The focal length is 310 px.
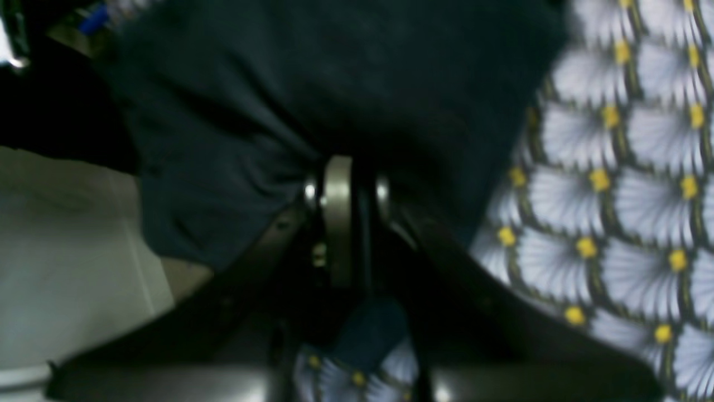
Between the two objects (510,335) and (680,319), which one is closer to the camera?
(510,335)

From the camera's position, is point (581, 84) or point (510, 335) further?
point (581, 84)

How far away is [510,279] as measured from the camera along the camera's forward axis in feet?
0.427

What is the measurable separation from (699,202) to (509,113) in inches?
2.85

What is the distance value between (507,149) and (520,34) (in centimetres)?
4.9

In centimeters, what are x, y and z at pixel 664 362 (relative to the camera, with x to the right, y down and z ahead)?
(11.0, 5.8, 10.7)

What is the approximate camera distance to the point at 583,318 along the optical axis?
0.388ft

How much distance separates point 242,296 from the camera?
60 millimetres

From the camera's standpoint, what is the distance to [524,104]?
13.0 cm

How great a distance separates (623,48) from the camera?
0.390ft

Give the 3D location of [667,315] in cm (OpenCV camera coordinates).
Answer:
(11.1, 4.1, 10.8)

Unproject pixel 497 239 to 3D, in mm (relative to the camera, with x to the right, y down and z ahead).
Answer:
(60, 17, 132)

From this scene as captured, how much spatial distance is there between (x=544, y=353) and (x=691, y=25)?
0.478 feet

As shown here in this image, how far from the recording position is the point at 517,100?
0.130m

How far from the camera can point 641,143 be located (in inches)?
4.52

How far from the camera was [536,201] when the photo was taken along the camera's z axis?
0.128m

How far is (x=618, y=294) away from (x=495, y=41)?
11.3 cm

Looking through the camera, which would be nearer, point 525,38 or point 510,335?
point 510,335

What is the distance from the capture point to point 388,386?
14.7 centimetres

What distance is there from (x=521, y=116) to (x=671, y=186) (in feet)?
0.191
